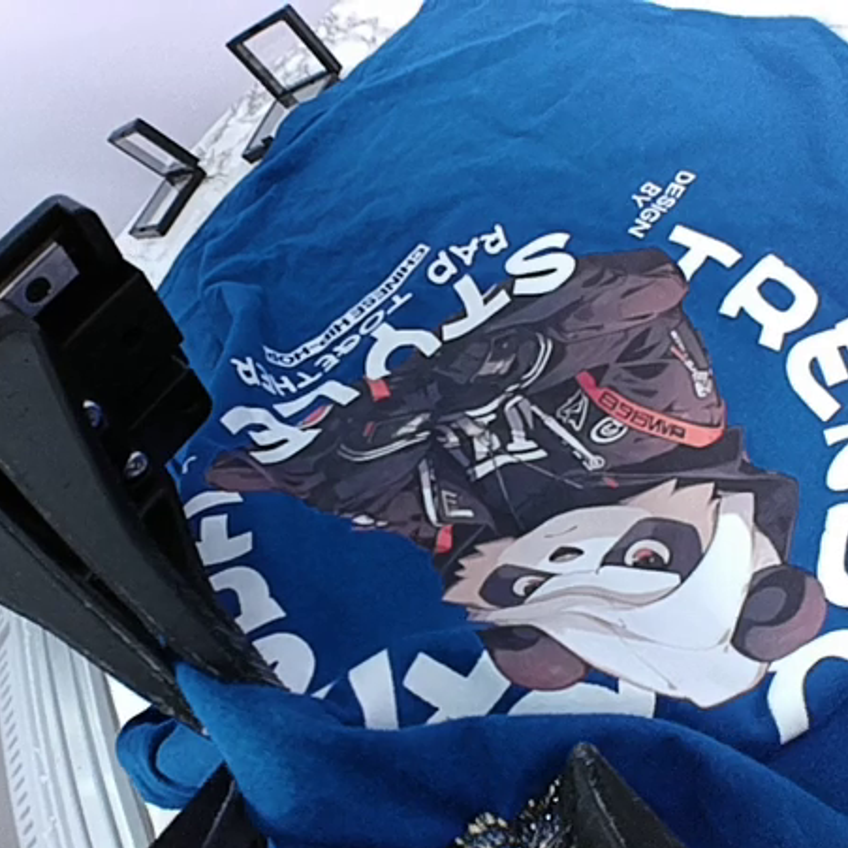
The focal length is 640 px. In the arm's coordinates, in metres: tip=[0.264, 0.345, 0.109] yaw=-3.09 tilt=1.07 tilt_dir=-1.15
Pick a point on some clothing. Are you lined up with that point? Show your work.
Clothing: pixel (591, 320)
Spot straight below the gripper: (411, 779)
Gap right in the image ≈ 0.024 m
Gap up in the image ≈ 0.140 m
Image right, in the arm's axes = (cos(yaw), sin(yaw)) = (cos(-3.09), sin(-3.09)) = (-0.999, -0.052)
Image up, in the arm's axes = (-sin(yaw), cos(yaw)) = (0.052, -0.999)
Move = gap right · image right + gap up · image up = 0.024 · (-0.999, -0.052) + 0.140 · (0.052, -0.999) = (-0.017, -0.141) m
Target = tip + move = (0.264, 0.345) + (-0.017, -0.141) = (0.247, 0.204) m
Distance to move = √((-0.017)² + (-0.141)²) = 0.142 m
Lined up (within 0.02 m)? 0.142 ≥ 0.02, so no
